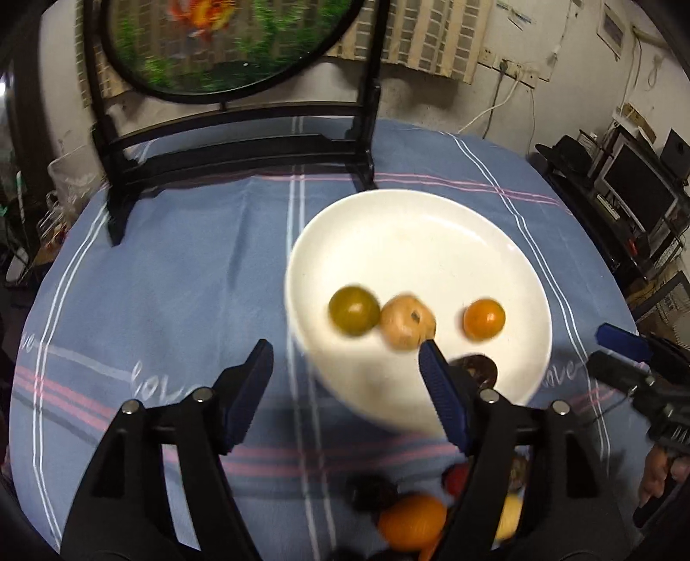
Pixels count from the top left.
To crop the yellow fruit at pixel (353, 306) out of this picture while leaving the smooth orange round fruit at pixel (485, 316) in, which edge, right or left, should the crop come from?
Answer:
left
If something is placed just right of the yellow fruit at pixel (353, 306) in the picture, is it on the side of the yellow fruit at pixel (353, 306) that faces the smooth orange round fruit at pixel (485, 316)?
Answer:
yes
